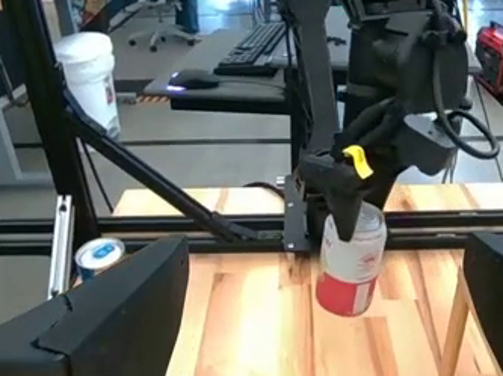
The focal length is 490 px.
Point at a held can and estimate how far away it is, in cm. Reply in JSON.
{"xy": [351, 268], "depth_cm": 51.8}
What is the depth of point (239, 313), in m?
0.634
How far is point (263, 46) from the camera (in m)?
1.361
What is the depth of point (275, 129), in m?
3.201
